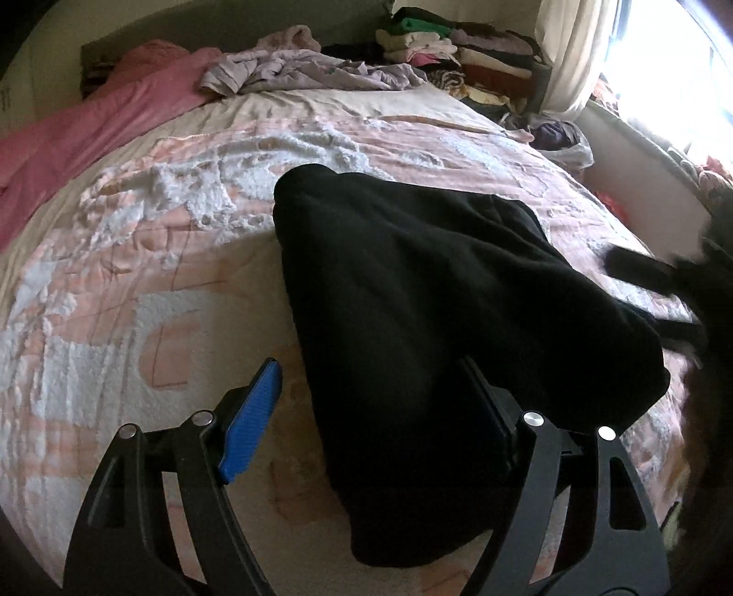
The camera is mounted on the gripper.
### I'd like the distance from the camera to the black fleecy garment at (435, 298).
approx. 5.4 inches

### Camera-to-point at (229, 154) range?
approx. 12.3 inches

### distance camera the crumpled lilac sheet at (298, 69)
approx. 24.8 inches

